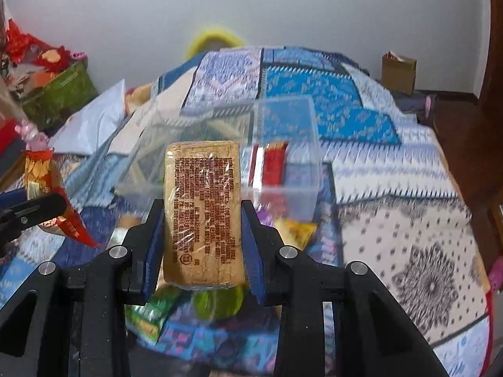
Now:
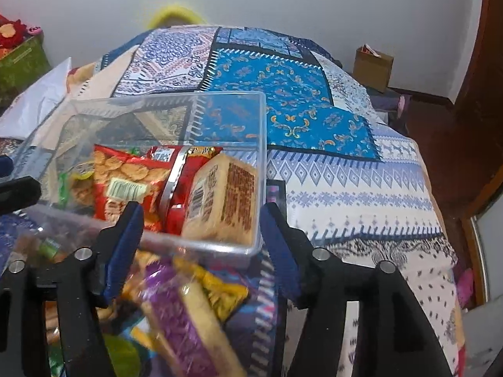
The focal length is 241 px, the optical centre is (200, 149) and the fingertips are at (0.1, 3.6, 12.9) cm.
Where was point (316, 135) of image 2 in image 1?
[351, 128]
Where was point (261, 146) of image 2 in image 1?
[312, 138]
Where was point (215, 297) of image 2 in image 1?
[295, 233]
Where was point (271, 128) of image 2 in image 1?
[317, 125]
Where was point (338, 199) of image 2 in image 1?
[370, 171]
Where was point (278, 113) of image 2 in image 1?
[321, 114]
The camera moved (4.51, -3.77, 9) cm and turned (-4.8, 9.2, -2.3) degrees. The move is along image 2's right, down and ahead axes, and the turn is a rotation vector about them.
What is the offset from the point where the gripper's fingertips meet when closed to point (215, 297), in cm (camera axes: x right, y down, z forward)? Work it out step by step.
Match in image 1: (295, 233)
Lens distortion: too large to triangulate
Depth ≈ 15.1 cm
Right of the camera ≈ 1.1 cm
Down from the camera ≈ 10.8 cm
From the fingertips = (right, down, depth) − fingertips = (1.1, 10.8, 15.1) − (0.1, 3.6, 12.9) = (1.0, 7.2, 2.2) cm
Would closing now pinch that exact spot? no
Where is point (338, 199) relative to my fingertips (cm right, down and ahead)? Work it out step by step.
Match in image 1: (370, 171)
Lens distortion: large, but it has little effect on this depth
With the camera's turn undone = (370, 171) rotated by (4.8, -9.2, 2.3) degrees = (316, 155)
Parallax in y = 155 − 199 = -44 px
Pixels from centre = 155 − 149 = 6 px
Depth = (focal length × move down − pixels from centre × move ahead) / parallax = (241 × (-3.77) − 6 × 9) / (-44) = (-908.57 − 54) / (-44) = -962.57 / (-44) = 21.9 cm
Right of the camera ≈ 14.5 cm
Down from the camera ≈ 5.2 cm
From the fingertips = (right, down, depth) − fingertips = (14.5, 5.2, 21.9) − (0.1, 3.6, 12.9) = (14.4, 1.6, 9.0) cm
Would closing now pinch that exact spot? no
